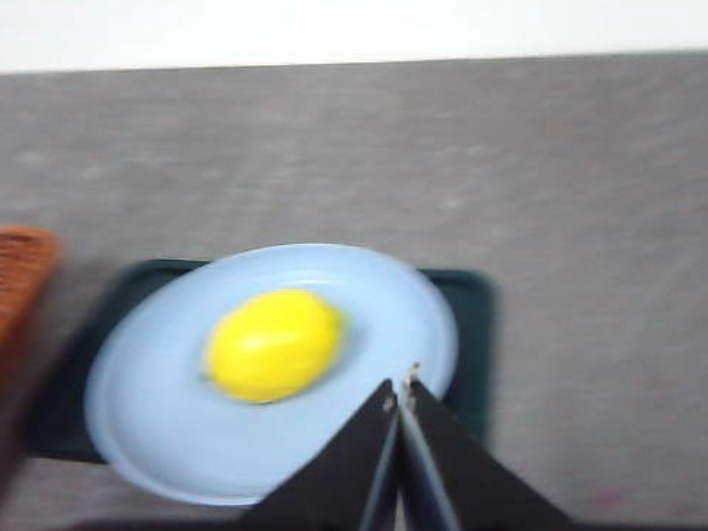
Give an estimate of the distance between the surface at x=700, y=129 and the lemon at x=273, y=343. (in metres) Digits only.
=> 0.440
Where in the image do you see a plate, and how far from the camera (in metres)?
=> x=157, y=420, 0.370 metres
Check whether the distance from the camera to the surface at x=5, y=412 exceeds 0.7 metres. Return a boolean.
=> False
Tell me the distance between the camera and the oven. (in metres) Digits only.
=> No oven in this image
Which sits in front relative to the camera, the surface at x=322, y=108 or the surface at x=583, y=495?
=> surface at x=583, y=495
